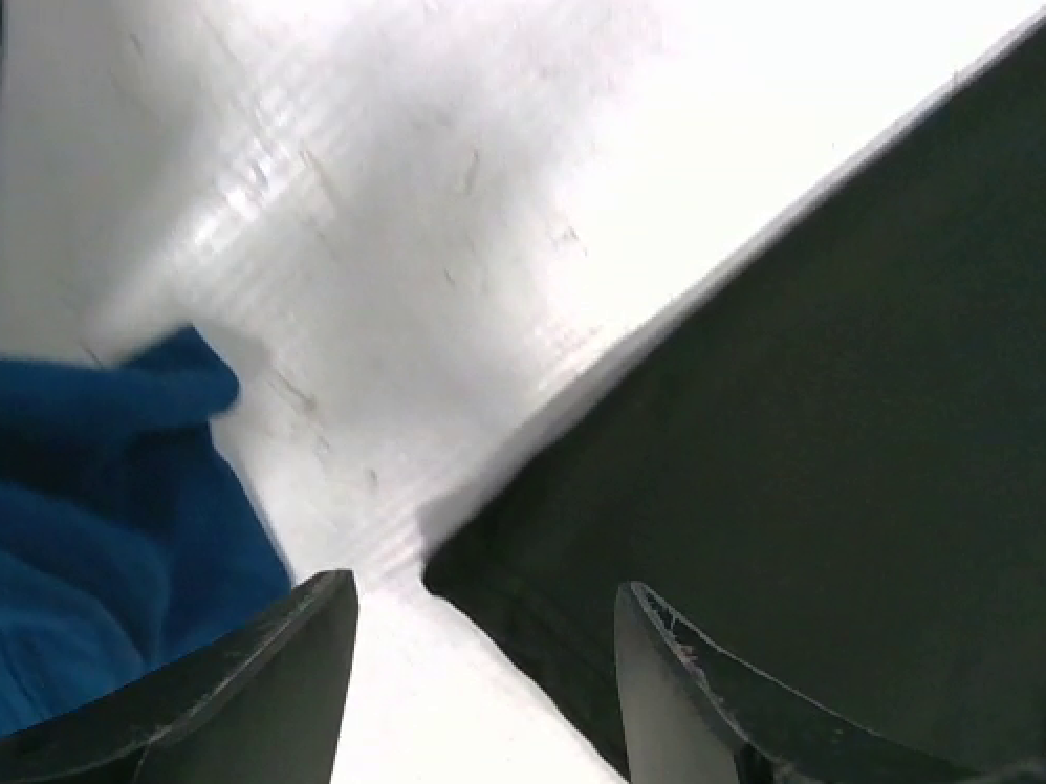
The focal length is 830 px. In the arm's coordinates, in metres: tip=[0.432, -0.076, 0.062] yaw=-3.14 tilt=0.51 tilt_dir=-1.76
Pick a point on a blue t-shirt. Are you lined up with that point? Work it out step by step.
Blue t-shirt: pixel (11, 537)
Where the gripper would land: (469, 498)
Error right in the picture ≈ -0.072 m
Error up in the picture ≈ 0.020 m (as if seen from straight overhead; perspective puts the point's pixel below the landing spot)
Picture right, in the arm's axes = (cos(yaw), sin(yaw)) = (cos(-3.14), sin(-3.14)) = (-1.000, -0.002)
Picture up, in the arm's axes = (-sin(yaw), cos(yaw)) = (0.002, -1.000)
Move = error right × picture right + error up × picture up = -0.072 × (-1.000, -0.002) + 0.020 × (0.002, -1.000) = (0.072, -0.020) m
Goal = tip + move = (0.432, -0.076) + (0.072, -0.020) = (0.504, -0.096) m
Length of the move = √(0.072² + (-0.020)²) = 0.075 m
Lined up (within 0.02 m)? 0.075 ≥ 0.02, so no
